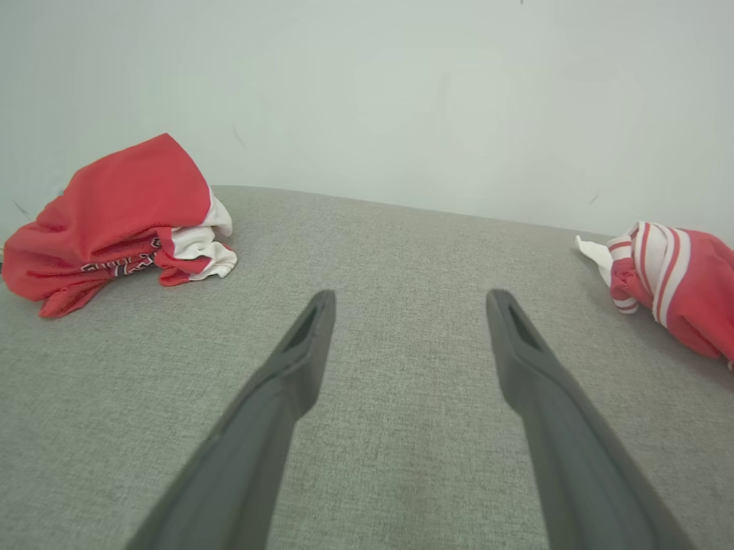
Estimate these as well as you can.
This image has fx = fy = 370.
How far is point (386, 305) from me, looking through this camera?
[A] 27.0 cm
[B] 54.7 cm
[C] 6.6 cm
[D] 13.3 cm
A

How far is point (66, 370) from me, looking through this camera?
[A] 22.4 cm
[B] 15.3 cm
A

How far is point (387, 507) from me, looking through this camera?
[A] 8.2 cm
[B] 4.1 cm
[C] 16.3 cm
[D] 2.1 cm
C

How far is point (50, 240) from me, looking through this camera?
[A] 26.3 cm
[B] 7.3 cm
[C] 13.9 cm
A

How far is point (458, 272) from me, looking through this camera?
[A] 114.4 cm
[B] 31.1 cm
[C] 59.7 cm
B

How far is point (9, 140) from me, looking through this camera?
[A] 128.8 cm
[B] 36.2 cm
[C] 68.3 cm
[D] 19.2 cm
C

